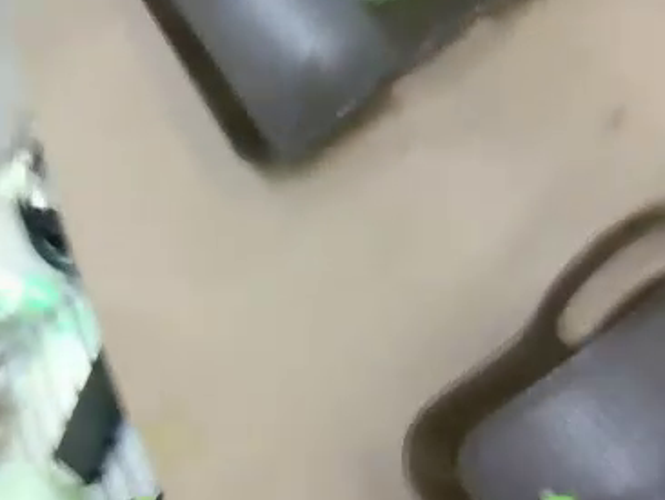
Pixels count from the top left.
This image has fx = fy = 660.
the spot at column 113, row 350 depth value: 44.4 centimeters
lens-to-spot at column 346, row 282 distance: 38.3 centimeters
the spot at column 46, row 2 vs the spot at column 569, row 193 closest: the spot at column 569, row 193
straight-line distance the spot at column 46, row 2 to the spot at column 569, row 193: 61.8 centimeters
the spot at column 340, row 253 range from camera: 39.1 centimeters
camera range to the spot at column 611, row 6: 37.0 centimeters
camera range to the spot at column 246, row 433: 37.7 centimeters
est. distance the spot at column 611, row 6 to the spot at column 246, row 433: 34.6 centimeters
